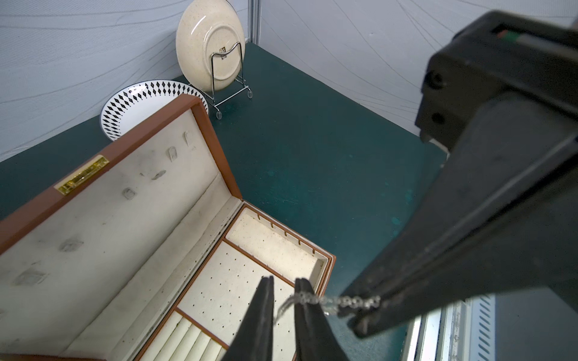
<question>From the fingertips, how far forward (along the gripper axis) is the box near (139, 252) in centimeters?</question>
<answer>9.5cm.</answer>
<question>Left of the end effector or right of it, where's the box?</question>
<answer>Left.</answer>
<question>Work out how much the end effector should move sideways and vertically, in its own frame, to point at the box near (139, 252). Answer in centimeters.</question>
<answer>Left: 15.6cm, down: 7.9cm.</answer>
